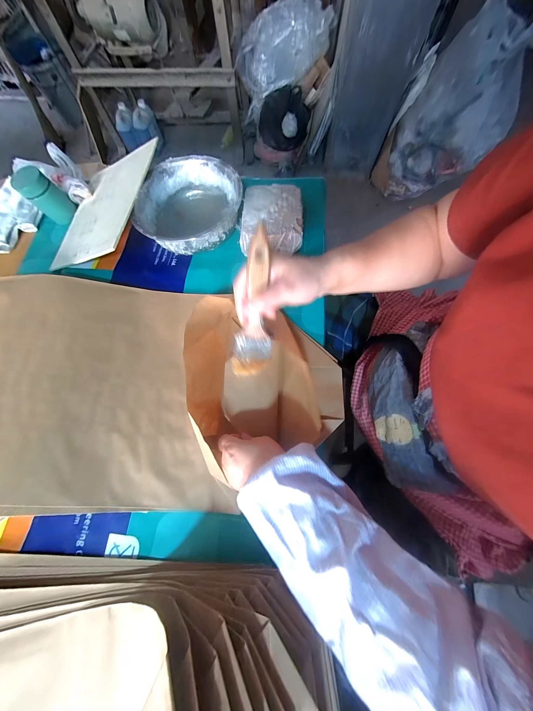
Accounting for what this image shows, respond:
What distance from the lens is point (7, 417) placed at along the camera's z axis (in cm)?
32.3

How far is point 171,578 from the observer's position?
0.30m

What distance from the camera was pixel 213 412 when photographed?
36.4 centimetres

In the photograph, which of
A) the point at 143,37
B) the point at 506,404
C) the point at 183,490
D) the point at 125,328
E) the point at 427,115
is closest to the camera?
the point at 506,404

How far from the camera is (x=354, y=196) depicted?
136.8 centimetres

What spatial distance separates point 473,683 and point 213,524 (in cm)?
28.1

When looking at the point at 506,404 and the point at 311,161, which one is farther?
the point at 311,161

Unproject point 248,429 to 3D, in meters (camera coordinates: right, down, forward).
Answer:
(-0.026, 0.109, 0.339)

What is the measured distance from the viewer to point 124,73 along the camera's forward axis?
131.8 cm

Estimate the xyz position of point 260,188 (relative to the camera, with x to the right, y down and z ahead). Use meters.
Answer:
(-0.012, -0.350, 0.477)

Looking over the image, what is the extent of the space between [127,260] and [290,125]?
1.45m

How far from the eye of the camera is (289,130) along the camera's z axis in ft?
4.34

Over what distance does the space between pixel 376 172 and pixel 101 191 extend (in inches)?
54.89

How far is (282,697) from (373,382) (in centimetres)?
34.3

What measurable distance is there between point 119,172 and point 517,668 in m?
0.88

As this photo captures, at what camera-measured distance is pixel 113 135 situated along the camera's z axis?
166.3 centimetres

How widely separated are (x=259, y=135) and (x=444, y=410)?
6.201 ft

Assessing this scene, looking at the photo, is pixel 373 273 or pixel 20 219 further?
pixel 20 219

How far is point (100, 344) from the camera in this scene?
39.0 cm

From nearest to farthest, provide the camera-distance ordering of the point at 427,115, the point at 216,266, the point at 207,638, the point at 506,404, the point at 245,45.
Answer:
the point at 506,404, the point at 207,638, the point at 216,266, the point at 427,115, the point at 245,45

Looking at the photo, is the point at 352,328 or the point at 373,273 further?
the point at 352,328

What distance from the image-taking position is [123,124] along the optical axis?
152.5 cm

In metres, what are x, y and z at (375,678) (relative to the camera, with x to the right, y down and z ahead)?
(0.080, 0.238, 0.168)
